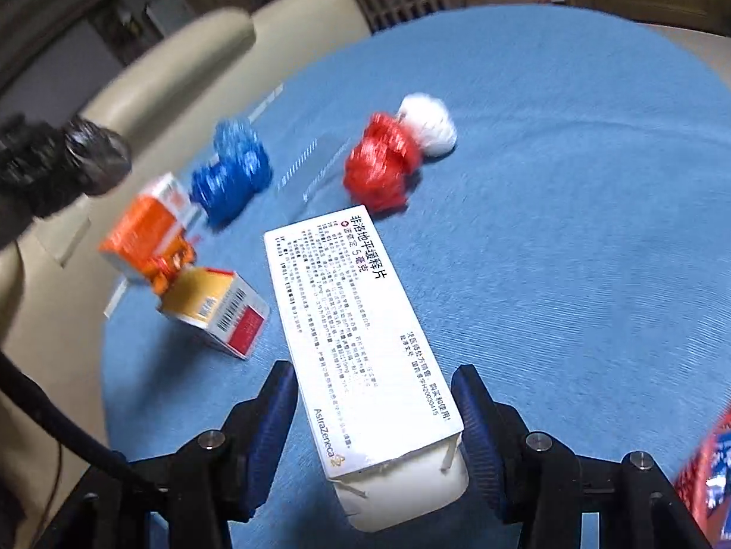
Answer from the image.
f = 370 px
(1) Can you tell me which is farther away, the yellow-and-red carton or the long white medicine box?
Solution: yellow-and-red carton
(2) From the camera, how far is the blue crumpled bag? Measure in inches. Number only.
Solution: 14.6
(3) Determine the physical width of the long white medicine box. Measure in inches. Number only.
Solution: 1.7
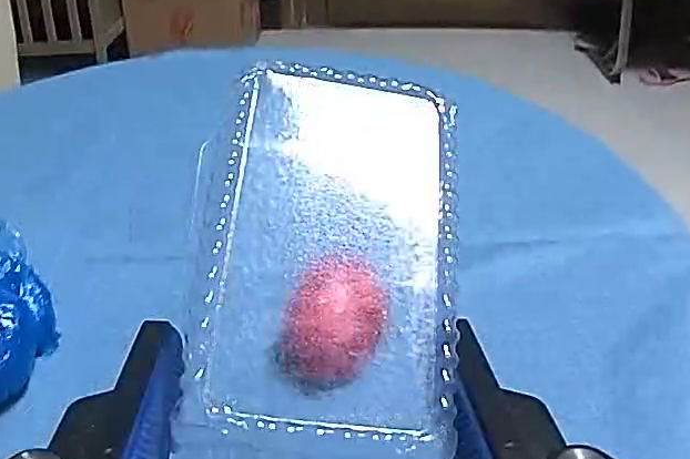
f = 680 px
(4) Can you tell me which is farther away, the red foil ball or the blue round table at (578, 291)?
Solution: blue round table
(5) Determine the physical width of the red foil ball. Measure in inches. Number only.
Solution: 0.6
